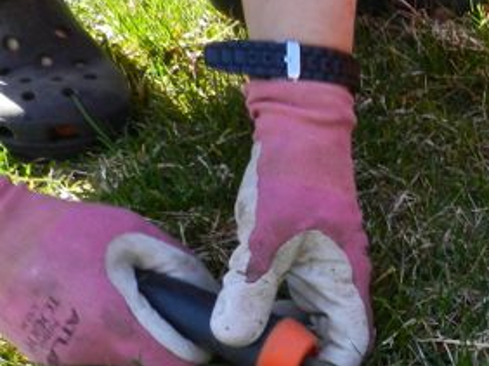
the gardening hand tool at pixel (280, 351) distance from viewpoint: 96.9 centimetres
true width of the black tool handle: 3.2 centimetres
